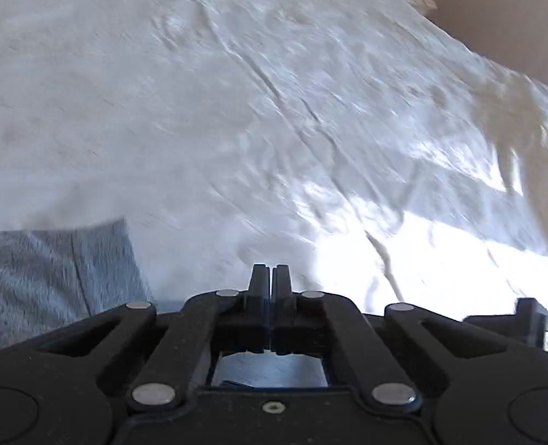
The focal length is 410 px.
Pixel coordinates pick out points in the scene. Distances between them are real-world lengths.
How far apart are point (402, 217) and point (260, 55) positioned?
1.235 feet

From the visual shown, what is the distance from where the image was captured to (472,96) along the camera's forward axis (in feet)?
2.64

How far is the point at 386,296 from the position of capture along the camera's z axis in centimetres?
41.9

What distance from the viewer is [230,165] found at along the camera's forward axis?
46.2 centimetres

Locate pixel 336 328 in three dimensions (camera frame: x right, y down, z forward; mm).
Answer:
(14, 24, 87)

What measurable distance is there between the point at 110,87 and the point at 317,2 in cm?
69.2

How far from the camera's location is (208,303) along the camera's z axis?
101 millimetres

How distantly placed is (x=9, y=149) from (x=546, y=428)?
0.47 metres

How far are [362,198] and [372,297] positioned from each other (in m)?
0.14

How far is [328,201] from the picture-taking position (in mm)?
477

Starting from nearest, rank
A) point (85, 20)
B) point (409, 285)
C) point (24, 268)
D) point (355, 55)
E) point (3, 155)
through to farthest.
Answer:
point (24, 268)
point (3, 155)
point (409, 285)
point (85, 20)
point (355, 55)

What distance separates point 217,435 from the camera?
5.5 cm

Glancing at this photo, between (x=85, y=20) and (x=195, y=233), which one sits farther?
(x=85, y=20)

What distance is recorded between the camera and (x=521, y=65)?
5.161 ft

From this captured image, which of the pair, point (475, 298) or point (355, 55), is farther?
point (355, 55)

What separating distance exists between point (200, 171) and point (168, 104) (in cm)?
12.9

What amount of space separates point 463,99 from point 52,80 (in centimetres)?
79.2

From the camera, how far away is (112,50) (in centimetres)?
54.8

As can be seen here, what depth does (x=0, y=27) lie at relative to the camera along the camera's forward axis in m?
0.51

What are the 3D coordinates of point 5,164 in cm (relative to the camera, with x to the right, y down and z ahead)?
(-28.3, -5.4, 35.4)

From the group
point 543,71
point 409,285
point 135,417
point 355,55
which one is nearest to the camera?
point 135,417

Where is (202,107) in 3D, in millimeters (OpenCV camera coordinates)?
(-95, -152, 518)
